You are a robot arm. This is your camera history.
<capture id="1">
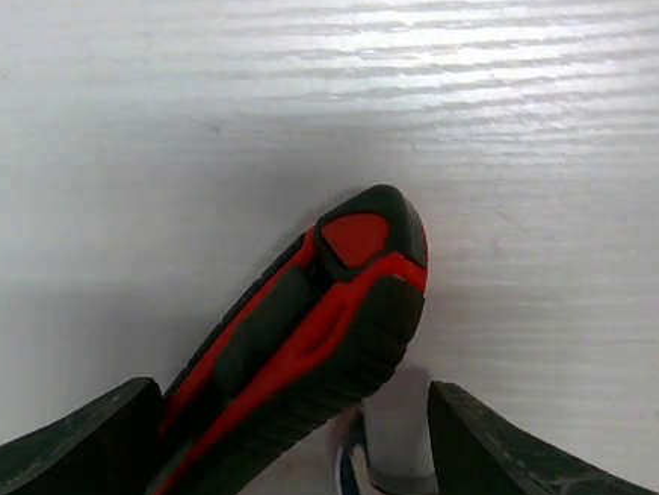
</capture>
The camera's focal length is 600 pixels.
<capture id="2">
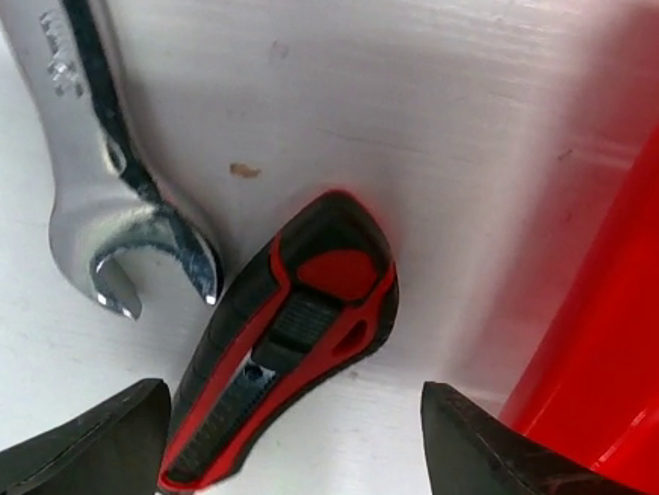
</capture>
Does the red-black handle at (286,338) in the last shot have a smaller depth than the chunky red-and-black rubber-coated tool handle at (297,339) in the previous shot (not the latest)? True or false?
false
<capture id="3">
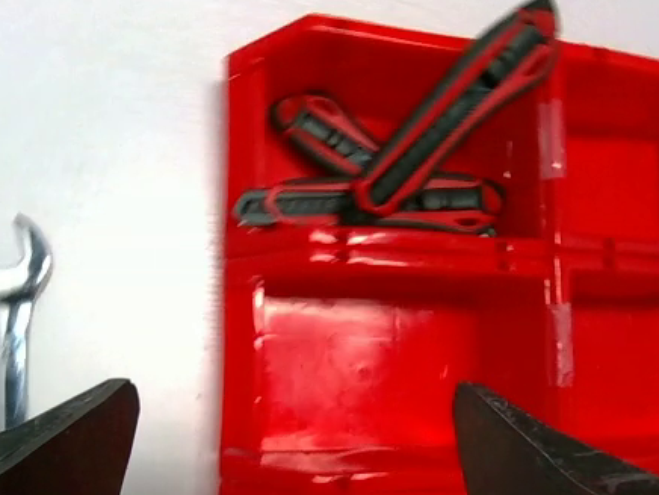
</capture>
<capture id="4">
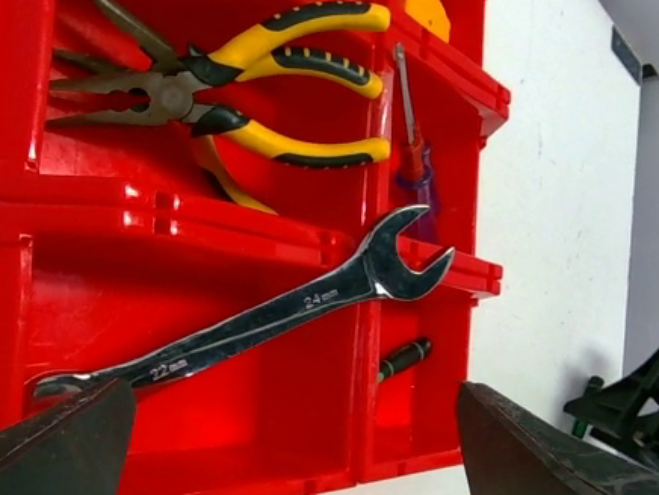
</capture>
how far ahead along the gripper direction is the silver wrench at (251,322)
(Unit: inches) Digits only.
3.8
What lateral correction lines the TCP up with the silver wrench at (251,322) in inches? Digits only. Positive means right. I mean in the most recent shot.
-1.0
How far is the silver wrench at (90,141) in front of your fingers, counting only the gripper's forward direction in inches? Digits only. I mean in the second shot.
1.1
